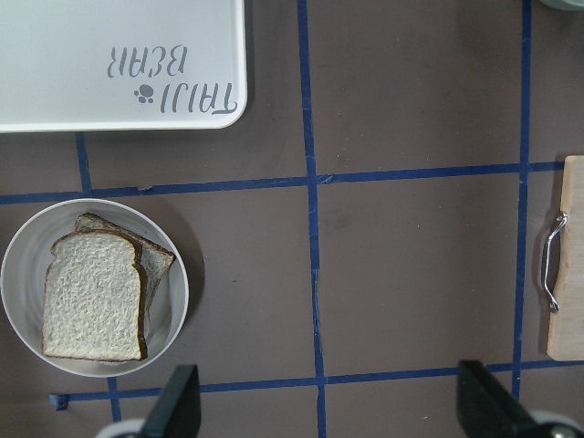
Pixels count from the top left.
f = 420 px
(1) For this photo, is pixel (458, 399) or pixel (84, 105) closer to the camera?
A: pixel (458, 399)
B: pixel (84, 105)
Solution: A: pixel (458, 399)
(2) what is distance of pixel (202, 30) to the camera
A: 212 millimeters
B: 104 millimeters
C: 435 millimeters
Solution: C: 435 millimeters
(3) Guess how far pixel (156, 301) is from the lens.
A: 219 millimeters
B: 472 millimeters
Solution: B: 472 millimeters
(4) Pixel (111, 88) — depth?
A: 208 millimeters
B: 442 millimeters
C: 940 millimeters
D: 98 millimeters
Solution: B: 442 millimeters
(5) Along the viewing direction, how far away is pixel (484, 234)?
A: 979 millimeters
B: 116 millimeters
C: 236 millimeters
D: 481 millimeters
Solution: D: 481 millimeters
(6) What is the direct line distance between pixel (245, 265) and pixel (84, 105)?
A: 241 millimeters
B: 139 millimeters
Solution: A: 241 millimeters
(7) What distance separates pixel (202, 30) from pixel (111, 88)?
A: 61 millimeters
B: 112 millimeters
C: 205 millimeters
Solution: B: 112 millimeters
